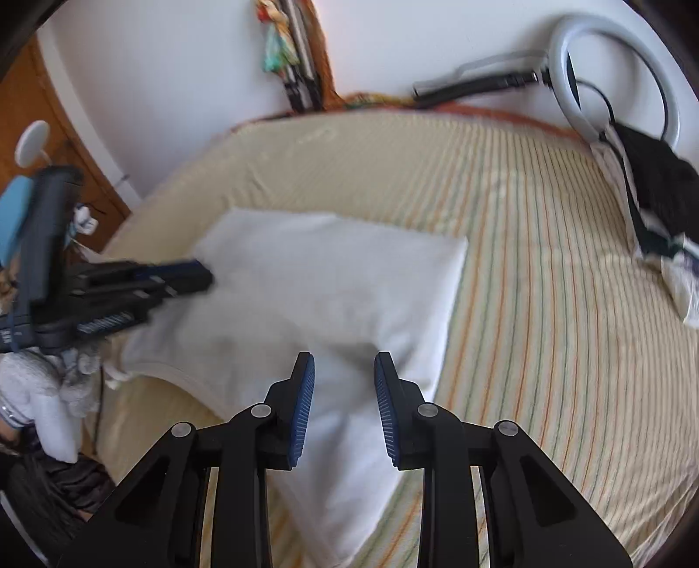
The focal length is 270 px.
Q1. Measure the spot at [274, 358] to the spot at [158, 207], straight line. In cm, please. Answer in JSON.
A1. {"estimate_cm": 39.4}

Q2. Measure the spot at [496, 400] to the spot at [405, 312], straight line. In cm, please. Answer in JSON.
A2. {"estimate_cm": 7.1}

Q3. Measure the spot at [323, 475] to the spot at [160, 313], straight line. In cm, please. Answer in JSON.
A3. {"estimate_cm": 18.2}

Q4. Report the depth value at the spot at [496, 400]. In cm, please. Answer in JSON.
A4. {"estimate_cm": 11.8}

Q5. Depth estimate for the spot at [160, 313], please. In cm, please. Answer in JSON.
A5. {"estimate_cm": 18.9}

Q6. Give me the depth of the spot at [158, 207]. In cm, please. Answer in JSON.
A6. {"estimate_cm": 35.8}

